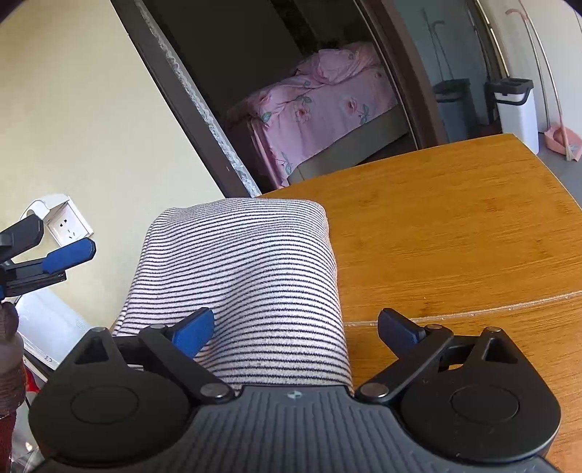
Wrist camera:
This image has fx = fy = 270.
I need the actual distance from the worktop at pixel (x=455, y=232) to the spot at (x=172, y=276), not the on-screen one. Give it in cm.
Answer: I'd say 20.6 cm.
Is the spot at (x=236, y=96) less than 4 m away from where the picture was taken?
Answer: yep
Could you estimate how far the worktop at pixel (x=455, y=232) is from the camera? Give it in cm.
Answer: It's about 18.6 cm away.
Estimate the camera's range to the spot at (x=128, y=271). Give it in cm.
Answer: Its depth is about 54.9 cm.
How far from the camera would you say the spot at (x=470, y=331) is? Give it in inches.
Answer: Depth: 4.9 in.
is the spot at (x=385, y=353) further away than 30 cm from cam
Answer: nope
